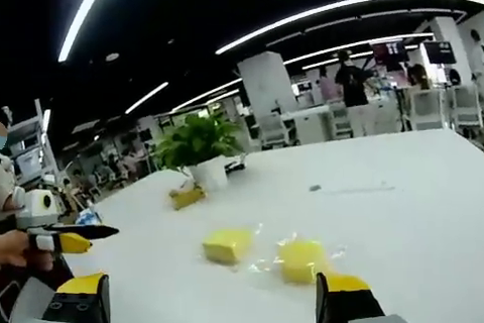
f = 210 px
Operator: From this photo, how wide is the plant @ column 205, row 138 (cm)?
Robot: Looks like 19.0 centimetres.
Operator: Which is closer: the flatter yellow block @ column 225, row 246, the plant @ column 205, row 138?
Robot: Looks like the flatter yellow block.
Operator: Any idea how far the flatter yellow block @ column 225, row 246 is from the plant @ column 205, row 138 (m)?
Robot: Estimated: 0.517 metres.
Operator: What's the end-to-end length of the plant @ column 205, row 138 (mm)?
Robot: I'd say 356 millimetres.
